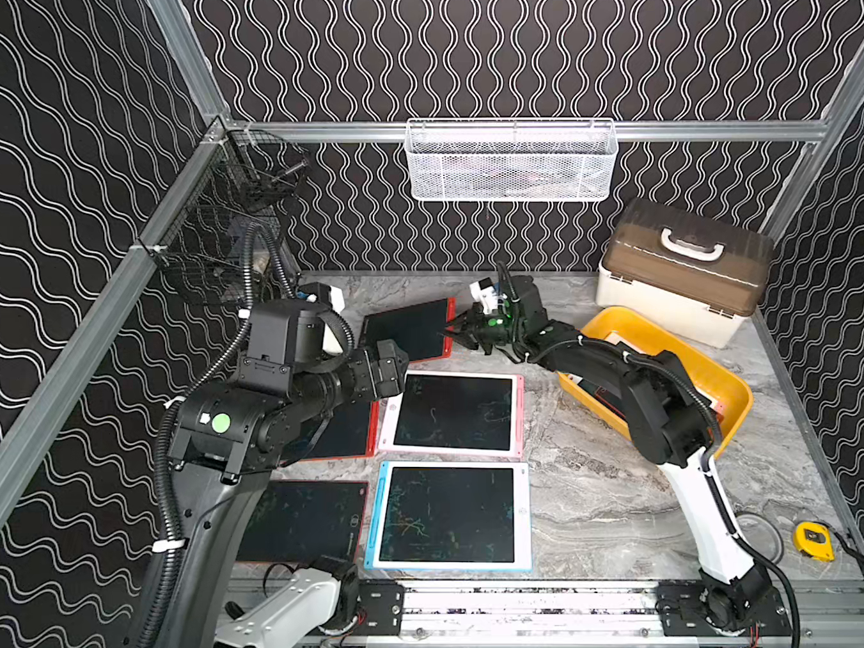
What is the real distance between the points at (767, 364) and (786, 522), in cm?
34.1
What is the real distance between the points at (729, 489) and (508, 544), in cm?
42.3
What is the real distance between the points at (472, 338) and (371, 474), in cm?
31.9
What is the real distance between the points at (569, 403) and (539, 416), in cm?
7.0
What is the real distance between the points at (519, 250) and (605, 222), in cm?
22.5
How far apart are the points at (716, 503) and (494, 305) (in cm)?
50.2
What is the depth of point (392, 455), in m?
0.926
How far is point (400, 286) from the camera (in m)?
1.203
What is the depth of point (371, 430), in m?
0.953
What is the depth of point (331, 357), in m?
0.565
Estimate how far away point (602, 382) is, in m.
0.682
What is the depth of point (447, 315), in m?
0.955
